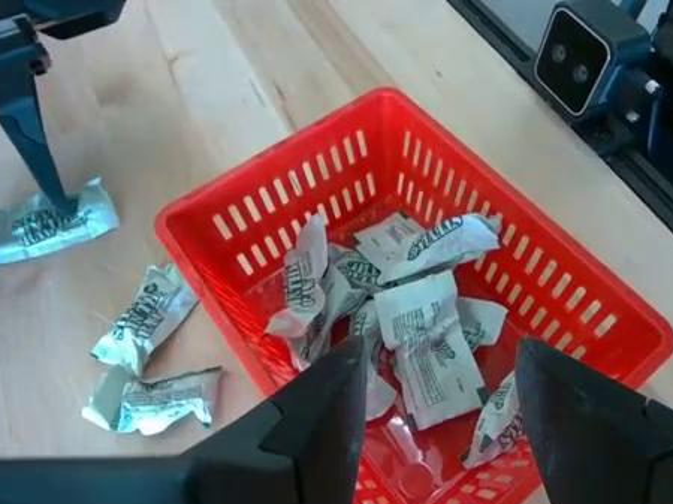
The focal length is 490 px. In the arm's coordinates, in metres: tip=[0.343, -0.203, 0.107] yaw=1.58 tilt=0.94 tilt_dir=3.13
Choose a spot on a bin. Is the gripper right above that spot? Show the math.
Bin: pixel (410, 337)
Spot straight below the gripper: (423, 456)
Gap right in the image ≈ -0.005 m
Gap up in the image ≈ 0.038 m
Image right, in the arm's axes = (cos(yaw), sin(yaw)) = (cos(1.58), sin(1.58)) = (-0.009, 1.000)
Image up, in the arm's axes = (-sin(yaw), cos(yaw)) = (-1.000, -0.009)
Move = gap right · image right + gap up · image up = -0.005 · (-0.009, 1.000) + 0.038 · (-1.000, -0.009) = (-0.038, -0.005) m
Goal = tip + move = (0.343, -0.203) + (-0.038, -0.005) = (0.305, -0.208) m
Distance to move = √((-0.038)² + (-0.005)²) = 0.038 m
Lined up (within 0.02 m)? 0.038 ≥ 0.02, so no
